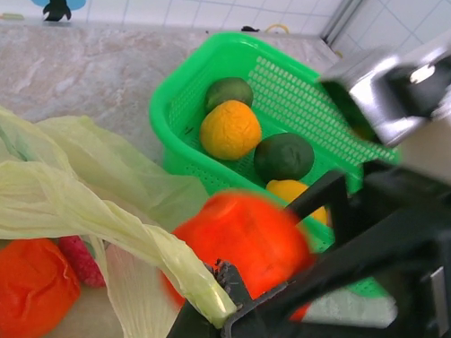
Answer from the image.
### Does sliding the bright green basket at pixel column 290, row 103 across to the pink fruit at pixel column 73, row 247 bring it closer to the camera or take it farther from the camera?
closer

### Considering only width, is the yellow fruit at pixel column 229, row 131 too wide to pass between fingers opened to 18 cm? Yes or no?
no

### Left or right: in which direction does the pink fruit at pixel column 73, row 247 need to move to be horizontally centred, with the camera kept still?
right

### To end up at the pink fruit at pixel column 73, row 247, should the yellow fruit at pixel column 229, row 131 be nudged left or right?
left

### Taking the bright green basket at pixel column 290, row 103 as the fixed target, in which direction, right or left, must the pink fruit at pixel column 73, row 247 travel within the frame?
right

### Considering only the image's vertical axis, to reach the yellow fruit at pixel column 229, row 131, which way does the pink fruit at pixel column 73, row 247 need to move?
up

